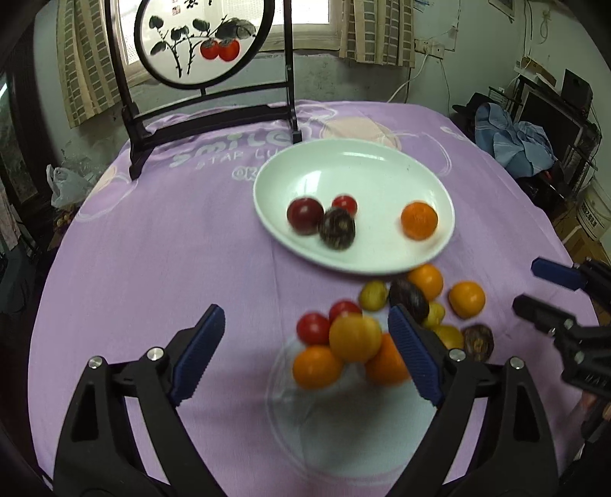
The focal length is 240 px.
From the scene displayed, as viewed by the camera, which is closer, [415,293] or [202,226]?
[415,293]

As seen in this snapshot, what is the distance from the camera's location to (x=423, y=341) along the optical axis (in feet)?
0.26

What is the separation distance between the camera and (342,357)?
0.15m

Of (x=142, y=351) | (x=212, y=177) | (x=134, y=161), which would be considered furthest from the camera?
(x=134, y=161)

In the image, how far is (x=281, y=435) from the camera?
0.14 meters

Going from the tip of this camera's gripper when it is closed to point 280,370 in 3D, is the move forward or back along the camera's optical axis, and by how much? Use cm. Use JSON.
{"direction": "forward", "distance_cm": 4.4}

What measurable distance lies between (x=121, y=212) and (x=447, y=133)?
2.209 ft

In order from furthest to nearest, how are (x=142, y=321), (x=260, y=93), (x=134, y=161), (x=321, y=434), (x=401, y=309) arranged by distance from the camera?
(x=260, y=93) → (x=134, y=161) → (x=142, y=321) → (x=321, y=434) → (x=401, y=309)

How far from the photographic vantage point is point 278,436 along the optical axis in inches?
5.40

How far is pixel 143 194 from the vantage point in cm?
32.2

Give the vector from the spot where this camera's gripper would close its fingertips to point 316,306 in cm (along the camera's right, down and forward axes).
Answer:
(1.1, 2.4, 8.1)

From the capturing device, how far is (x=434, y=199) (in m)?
0.28

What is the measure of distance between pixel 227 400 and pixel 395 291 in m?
0.17

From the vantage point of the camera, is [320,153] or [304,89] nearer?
[320,153]

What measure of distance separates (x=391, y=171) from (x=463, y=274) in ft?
0.63

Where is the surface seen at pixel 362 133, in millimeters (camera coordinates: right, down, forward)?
(112, -210, 410)

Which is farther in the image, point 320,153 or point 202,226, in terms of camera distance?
point 320,153

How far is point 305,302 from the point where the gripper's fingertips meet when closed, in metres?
0.09

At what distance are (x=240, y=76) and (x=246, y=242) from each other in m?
0.93

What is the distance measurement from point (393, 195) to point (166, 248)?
306 millimetres

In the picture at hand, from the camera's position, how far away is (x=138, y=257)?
244 millimetres

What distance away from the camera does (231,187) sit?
31.8 centimetres

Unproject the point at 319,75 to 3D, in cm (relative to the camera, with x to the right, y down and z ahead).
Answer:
(6.3, -75.0, 86.3)

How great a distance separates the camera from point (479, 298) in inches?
6.93

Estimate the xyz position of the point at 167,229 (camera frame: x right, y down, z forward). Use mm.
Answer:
(-184, -18, 274)

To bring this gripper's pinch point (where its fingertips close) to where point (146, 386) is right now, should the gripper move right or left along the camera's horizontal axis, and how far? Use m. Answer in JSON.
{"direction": "left", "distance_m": 0.050}

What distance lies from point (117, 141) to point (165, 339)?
4.006ft
